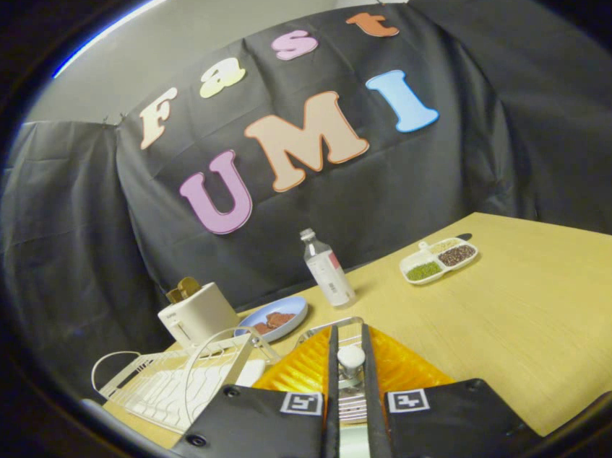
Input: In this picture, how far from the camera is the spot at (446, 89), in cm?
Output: 55.6 centimetres
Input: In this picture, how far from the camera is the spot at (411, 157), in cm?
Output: 66.0 centimetres
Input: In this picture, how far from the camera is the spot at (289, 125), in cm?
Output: 73.8 centimetres
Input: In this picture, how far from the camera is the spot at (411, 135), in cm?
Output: 64.8 centimetres
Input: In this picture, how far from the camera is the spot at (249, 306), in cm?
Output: 89.1 centimetres
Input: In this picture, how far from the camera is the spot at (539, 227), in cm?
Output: 33.0 centimetres
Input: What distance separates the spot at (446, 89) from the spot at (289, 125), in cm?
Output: 56.1 centimetres
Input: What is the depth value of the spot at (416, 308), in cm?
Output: 32.4 centimetres
